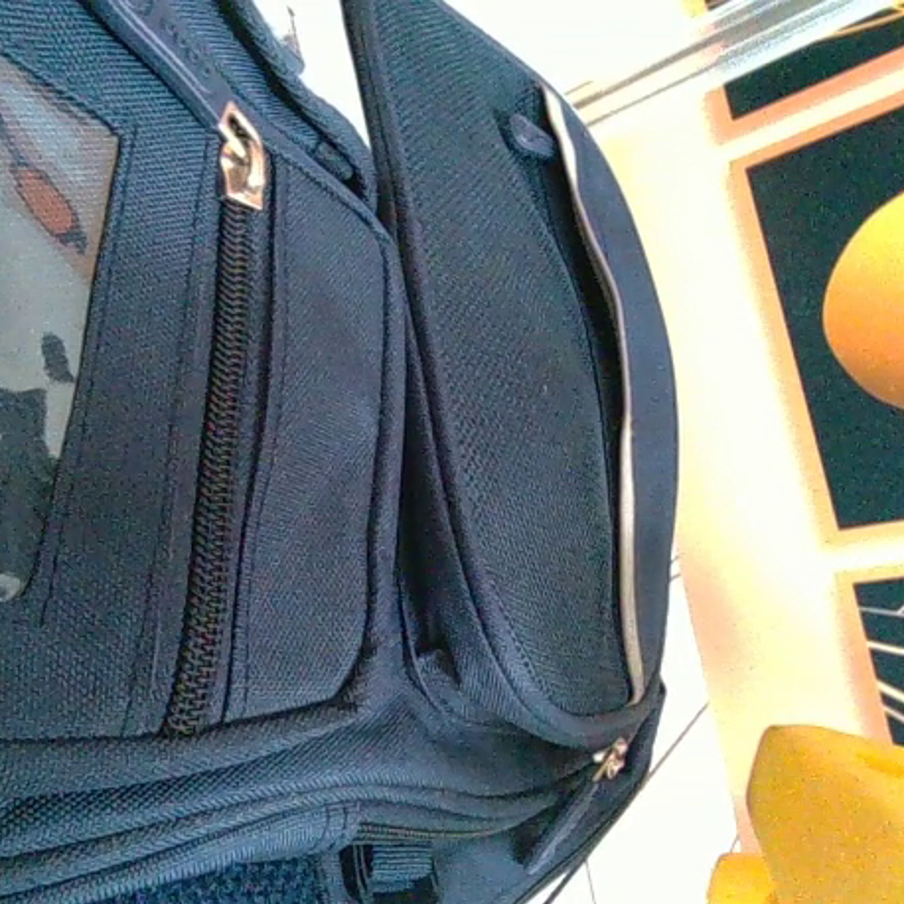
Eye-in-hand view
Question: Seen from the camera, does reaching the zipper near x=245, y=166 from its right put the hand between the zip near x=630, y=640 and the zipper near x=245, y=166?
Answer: Yes

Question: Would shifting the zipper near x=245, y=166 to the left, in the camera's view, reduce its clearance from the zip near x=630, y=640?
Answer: No

